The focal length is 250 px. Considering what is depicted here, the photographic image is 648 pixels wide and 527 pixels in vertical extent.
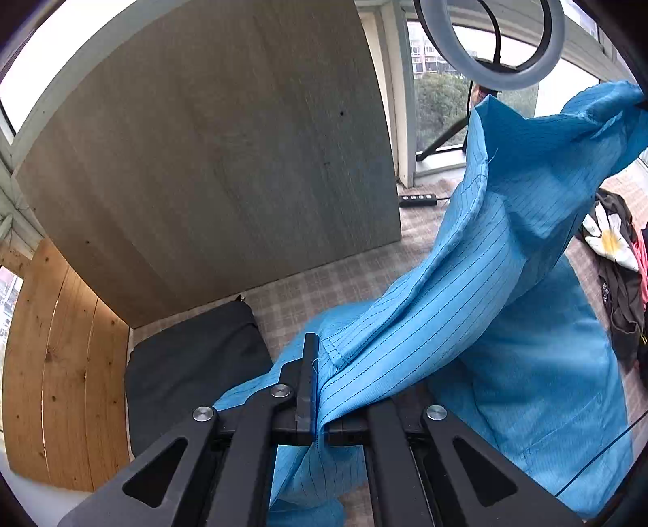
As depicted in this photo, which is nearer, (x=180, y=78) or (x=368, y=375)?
(x=368, y=375)

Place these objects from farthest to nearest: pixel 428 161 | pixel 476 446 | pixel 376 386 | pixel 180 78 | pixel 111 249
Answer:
1. pixel 428 161
2. pixel 111 249
3. pixel 180 78
4. pixel 376 386
5. pixel 476 446

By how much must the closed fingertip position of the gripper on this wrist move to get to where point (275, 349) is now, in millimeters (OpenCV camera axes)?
(-53, 56, 151)

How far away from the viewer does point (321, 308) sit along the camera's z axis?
0.296m

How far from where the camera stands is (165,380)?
9.34 inches

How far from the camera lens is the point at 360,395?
70mm

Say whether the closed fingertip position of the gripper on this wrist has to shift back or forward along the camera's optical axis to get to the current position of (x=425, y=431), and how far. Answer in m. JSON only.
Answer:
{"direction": "back", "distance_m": 0.073}

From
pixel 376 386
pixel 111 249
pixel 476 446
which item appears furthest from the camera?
pixel 111 249

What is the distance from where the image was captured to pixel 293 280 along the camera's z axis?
0.327 metres

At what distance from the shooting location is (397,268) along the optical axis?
29.8 centimetres

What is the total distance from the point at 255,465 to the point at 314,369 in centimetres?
4.7

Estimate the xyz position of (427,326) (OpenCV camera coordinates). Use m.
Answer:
(0.035, 0.018, 0.074)

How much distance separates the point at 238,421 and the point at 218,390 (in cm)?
22.7

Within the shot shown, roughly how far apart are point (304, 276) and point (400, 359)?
0.259 metres

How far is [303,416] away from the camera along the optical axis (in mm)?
68

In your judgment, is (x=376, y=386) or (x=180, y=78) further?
(x=180, y=78)

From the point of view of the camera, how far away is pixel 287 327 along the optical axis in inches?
11.52

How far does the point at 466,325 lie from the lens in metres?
0.073

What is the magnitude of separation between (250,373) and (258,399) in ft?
0.713

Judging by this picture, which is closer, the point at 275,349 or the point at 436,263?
the point at 436,263

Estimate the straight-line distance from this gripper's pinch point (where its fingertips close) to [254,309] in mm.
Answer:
205

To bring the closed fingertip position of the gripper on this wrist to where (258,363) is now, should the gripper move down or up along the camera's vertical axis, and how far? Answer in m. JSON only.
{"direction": "down", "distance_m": 0.073}

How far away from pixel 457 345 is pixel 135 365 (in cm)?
35.0

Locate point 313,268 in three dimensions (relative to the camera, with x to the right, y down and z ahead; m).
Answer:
(-0.009, -0.004, 0.329)

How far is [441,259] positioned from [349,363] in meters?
0.048

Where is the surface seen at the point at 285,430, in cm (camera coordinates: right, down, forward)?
(-1.0, 4.7, 6.3)

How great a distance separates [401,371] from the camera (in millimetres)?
71
